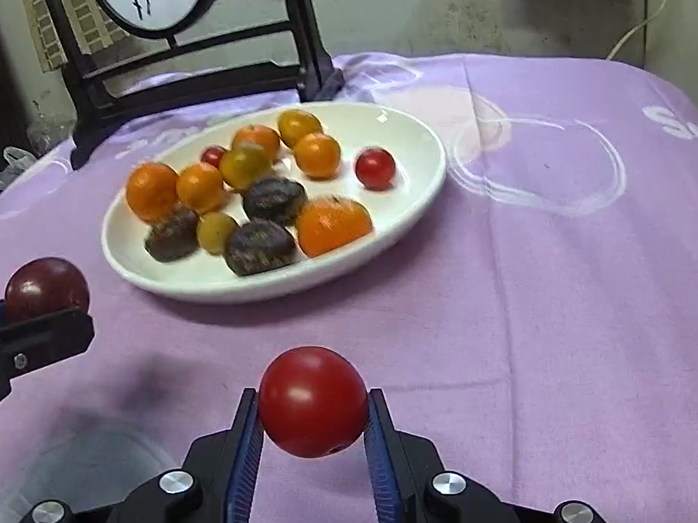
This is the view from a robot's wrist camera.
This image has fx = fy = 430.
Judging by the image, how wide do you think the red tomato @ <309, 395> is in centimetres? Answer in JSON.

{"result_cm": 2.8}

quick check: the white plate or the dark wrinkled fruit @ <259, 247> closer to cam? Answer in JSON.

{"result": "dark wrinkled fruit"}

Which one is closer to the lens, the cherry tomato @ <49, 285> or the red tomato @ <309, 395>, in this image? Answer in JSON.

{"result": "red tomato"}

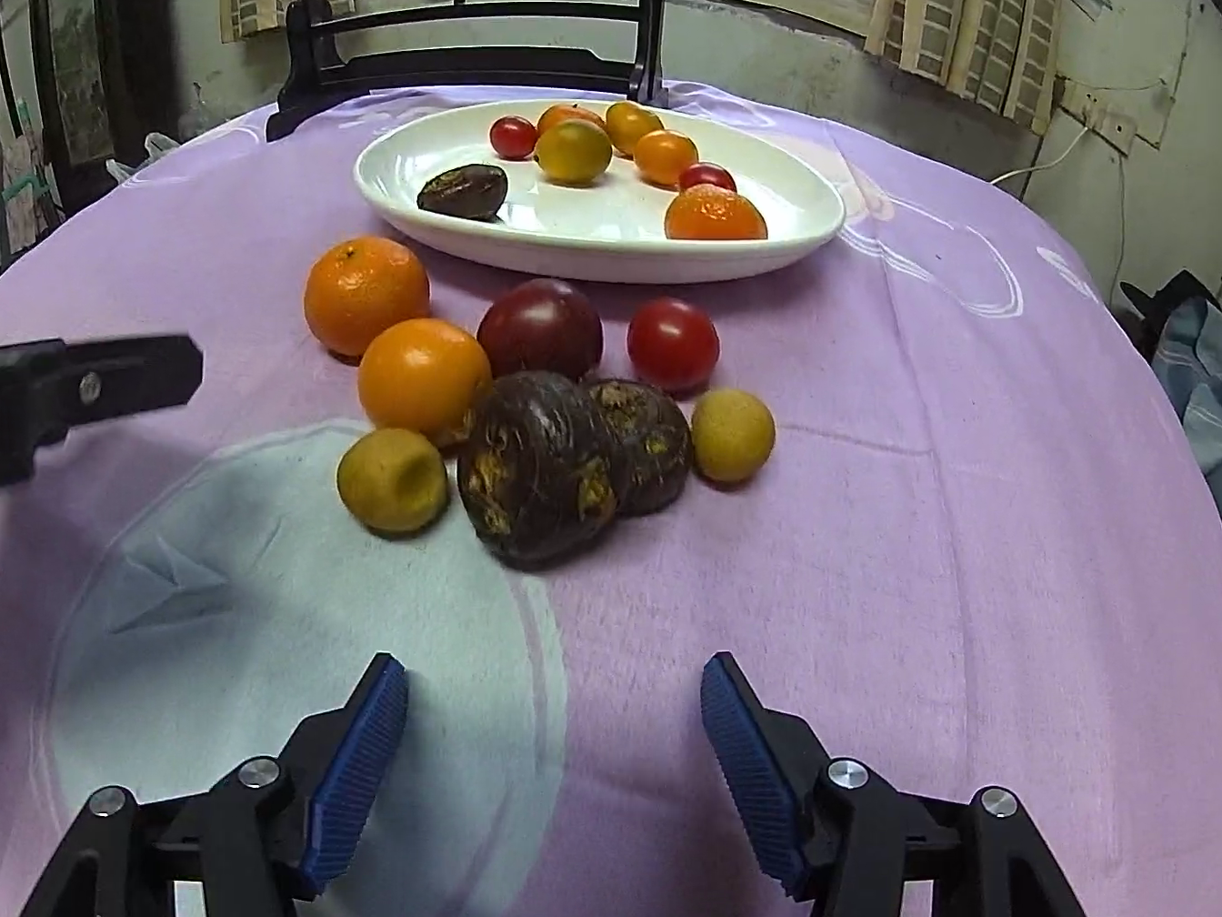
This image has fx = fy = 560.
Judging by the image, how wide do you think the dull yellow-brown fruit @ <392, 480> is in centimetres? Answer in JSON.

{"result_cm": 2.8}

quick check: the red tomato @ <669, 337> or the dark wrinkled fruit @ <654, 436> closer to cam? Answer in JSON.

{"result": "dark wrinkled fruit"}

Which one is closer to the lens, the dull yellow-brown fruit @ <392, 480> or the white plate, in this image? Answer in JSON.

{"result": "dull yellow-brown fruit"}

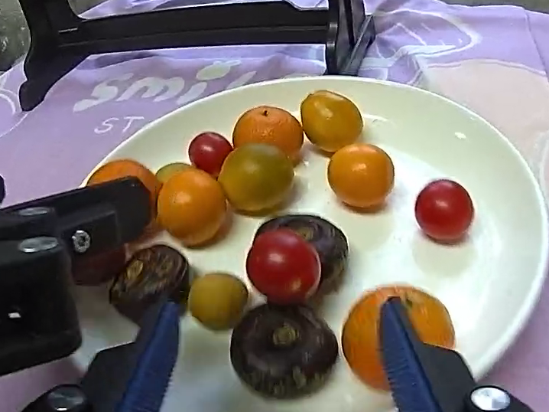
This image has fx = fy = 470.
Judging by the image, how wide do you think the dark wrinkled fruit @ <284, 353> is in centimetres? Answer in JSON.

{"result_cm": 4.3}

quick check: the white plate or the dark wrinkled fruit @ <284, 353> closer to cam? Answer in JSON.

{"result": "dark wrinkled fruit"}

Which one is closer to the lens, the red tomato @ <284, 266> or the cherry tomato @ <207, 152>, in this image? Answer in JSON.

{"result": "red tomato"}

